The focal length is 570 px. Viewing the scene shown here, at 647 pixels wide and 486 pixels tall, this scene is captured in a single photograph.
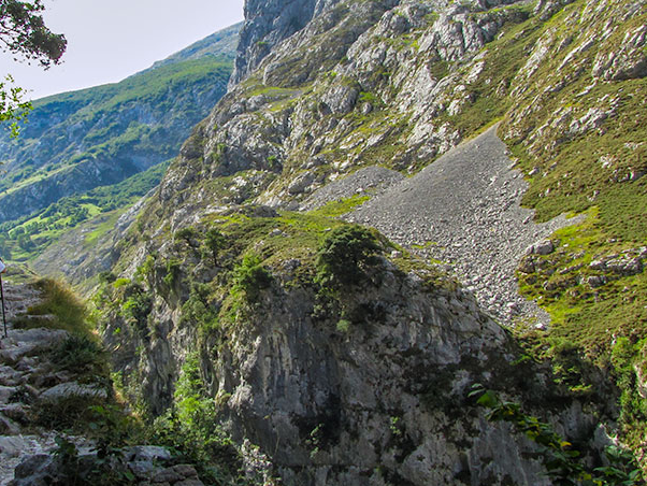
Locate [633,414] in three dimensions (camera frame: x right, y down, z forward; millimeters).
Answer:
(13945, 7725, 28046)

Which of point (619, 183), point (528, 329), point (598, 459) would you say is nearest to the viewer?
point (598, 459)

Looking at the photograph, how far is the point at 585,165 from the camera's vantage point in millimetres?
50113

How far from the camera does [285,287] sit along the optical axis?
113ft

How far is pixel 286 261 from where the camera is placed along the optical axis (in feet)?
119

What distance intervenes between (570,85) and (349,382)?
46696 millimetres

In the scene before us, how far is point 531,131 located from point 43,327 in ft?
193

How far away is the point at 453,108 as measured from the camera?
7892cm

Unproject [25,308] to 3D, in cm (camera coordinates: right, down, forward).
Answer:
(-802, 175, 1452)

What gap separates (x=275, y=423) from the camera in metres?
31.8

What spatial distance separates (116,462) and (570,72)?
225 ft

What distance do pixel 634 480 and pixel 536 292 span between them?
36.5 meters

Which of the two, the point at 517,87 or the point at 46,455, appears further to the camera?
the point at 517,87

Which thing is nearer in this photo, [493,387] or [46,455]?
[46,455]

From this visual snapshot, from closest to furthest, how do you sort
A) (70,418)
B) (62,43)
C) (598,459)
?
(70,418), (62,43), (598,459)

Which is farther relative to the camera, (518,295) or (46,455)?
(518,295)

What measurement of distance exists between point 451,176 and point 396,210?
7.98 meters

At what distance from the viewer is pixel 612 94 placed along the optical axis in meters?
56.0

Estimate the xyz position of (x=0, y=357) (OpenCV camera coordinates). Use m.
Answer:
(-5.99, 2.12, 10.01)

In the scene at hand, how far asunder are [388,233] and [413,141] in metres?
28.9

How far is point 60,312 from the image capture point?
1396 centimetres

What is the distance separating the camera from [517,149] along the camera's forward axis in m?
61.6

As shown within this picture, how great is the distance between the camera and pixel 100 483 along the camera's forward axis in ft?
17.9
